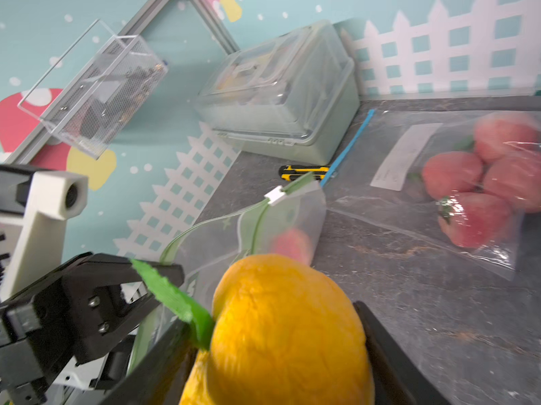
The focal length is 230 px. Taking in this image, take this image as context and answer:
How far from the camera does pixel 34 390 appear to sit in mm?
151

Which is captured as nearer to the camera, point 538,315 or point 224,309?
point 224,309

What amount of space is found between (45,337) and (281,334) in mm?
184

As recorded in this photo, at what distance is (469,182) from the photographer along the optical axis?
0.316 m

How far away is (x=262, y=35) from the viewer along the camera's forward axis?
2.103ft

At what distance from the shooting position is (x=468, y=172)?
12.51 inches

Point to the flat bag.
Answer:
[410,196]

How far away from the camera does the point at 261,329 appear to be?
0.228 ft

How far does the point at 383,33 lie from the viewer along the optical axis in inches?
18.03

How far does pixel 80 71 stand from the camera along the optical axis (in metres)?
0.510

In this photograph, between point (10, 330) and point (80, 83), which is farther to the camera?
point (80, 83)

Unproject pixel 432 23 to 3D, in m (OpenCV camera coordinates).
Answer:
(0.293, -0.302, 0.398)

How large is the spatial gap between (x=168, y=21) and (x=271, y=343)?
2.637 ft

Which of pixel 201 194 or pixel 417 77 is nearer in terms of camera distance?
pixel 417 77

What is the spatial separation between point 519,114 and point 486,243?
17.7cm

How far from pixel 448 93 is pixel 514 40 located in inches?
4.73

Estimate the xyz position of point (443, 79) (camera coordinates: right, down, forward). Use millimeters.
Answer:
(363, -240, 464)

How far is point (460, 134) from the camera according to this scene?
1.108 feet
